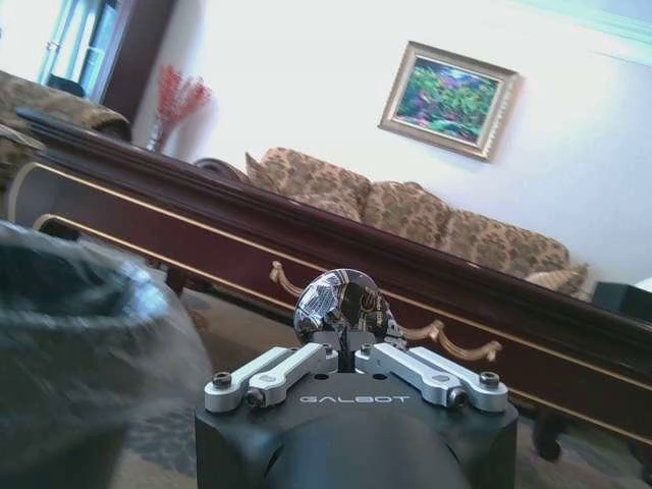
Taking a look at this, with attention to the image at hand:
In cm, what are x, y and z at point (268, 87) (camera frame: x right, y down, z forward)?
(-38.9, -118.9, 296.3)

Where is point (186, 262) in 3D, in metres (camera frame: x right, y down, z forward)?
(-0.274, 0.032, 0.816)

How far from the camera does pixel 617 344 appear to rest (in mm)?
705

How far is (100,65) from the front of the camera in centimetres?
266.4

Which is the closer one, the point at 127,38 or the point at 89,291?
the point at 89,291

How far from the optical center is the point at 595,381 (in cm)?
71.8

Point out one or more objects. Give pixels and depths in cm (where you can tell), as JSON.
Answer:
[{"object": "bin", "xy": [83, 337]}, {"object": "shiny wrapper", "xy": [341, 304]}, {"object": "counter", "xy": [307, 246], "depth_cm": 78.2}]

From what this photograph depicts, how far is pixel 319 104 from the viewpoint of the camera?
2.915m

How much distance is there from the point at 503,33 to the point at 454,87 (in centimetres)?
50.7

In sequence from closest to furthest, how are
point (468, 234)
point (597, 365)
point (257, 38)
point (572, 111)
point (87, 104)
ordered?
point (597, 365) < point (87, 104) < point (468, 234) < point (572, 111) < point (257, 38)

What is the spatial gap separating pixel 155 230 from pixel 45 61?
9.336 ft

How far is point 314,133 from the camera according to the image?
2.916m

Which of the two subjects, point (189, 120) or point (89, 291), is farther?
point (189, 120)

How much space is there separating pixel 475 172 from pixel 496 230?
527 mm

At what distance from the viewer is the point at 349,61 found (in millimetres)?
2892

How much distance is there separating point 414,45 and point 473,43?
411mm

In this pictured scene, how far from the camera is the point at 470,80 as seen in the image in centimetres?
277.1

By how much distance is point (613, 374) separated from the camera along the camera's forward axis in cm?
71.4
